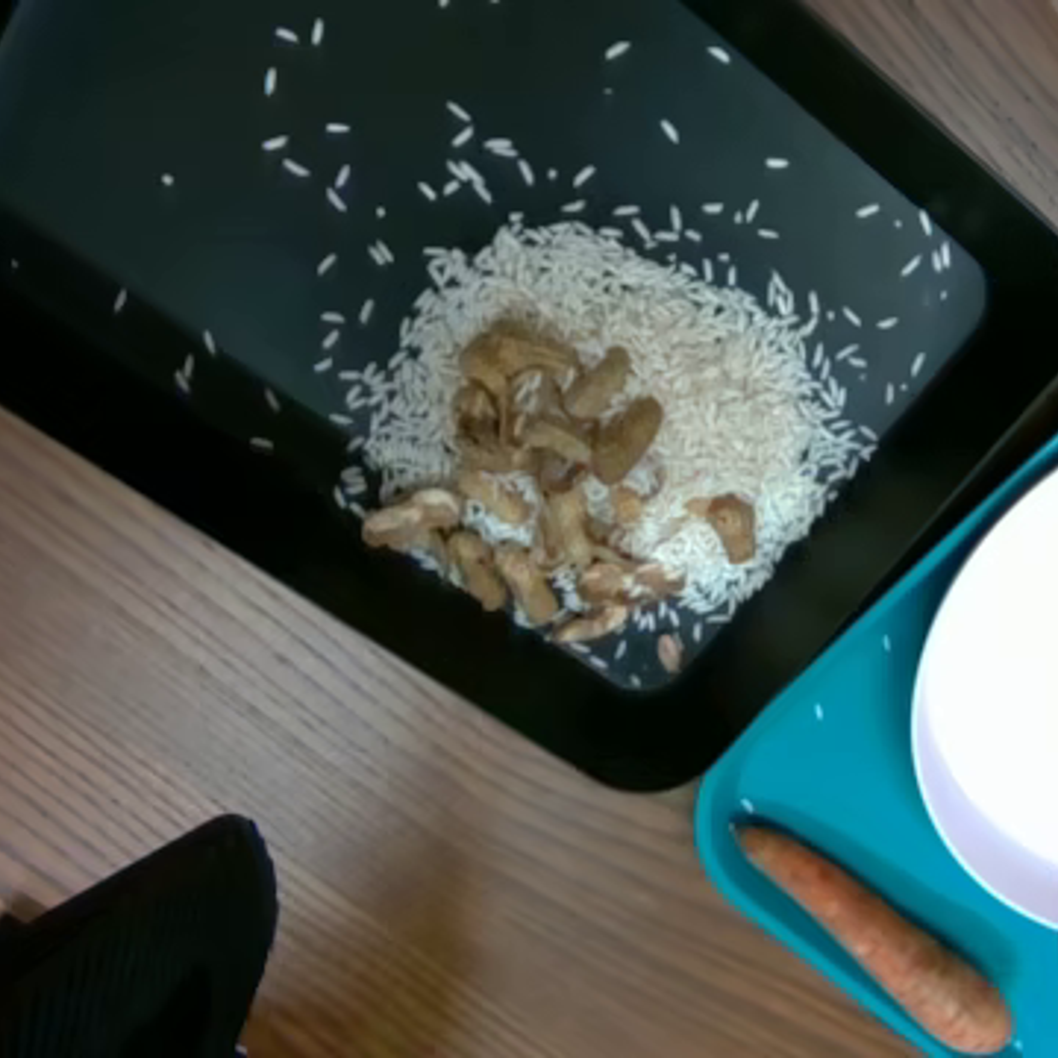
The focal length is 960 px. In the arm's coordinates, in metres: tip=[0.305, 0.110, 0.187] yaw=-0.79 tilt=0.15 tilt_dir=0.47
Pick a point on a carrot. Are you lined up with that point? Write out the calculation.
Carrot: pixel (921, 971)
Where the gripper would land: (641, 458)
Gap right in the picture ≈ 0.093 m
Gap up in the picture ≈ -0.176 m
Picture right, in the arm's axes = (cos(yaw), sin(yaw)) = (cos(-0.79), sin(-0.79)) = (0.704, -0.710)
Picture up, in the arm's axes = (-sin(yaw), cos(yaw)) = (0.710, 0.704)
Move = gap right · picture right + gap up · picture up = 0.093 · (0.704, -0.710) + (-0.176) · (0.710, 0.704) = (-0.059, -0.190) m
Target = tip + move = (0.305, 0.110) + (-0.059, -0.190) = (0.246, -0.080) m
Length of the move = √((-0.059)² + (-0.190)²) = 0.199 m
Lined up (within 0.02 m)? 0.199 ≥ 0.02, so no
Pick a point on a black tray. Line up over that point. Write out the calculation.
Black tray: pixel (19, 327)
Where the gripper would land: (641, 458)
Gap right in the picture ≈ -0.171 m
Gap up in the picture ≈ 0.032 m
Picture right, in the arm's axes = (cos(yaw), sin(yaw)) = (cos(-0.79), sin(-0.79)) = (0.704, -0.710)
Picture up, in the arm's axes = (-sin(yaw), cos(yaw)) = (0.710, 0.704)
Move = gap right · picture right + gap up · picture up = -0.171 · (0.704, -0.710) + 0.032 · (0.710, 0.704) = (-0.098, 0.144) m
Target = tip + move = (0.305, 0.110) + (-0.098, 0.144) = (0.207, 0.254) m
Length of the move = √((-0.098)² + 0.144²) = 0.174 m
Lined up before the move (within 0.02 m)? 0.174 ≥ 0.02, so no
